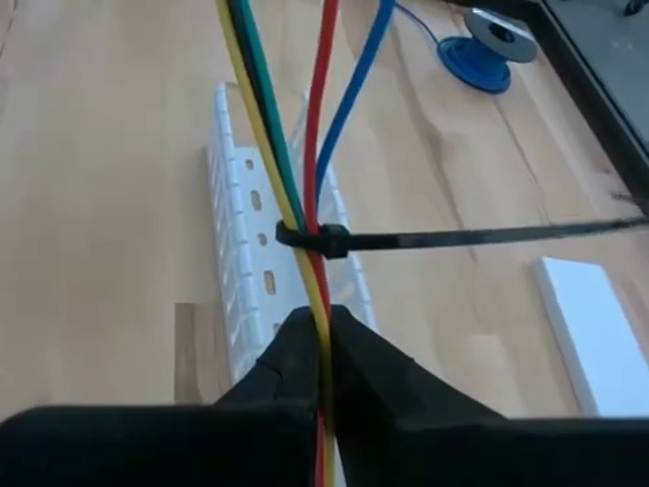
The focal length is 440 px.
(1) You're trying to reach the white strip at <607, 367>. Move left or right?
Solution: right
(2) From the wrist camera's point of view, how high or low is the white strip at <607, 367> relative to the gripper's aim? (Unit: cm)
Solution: down by 8.5 cm
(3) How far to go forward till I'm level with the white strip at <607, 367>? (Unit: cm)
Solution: 9.7 cm
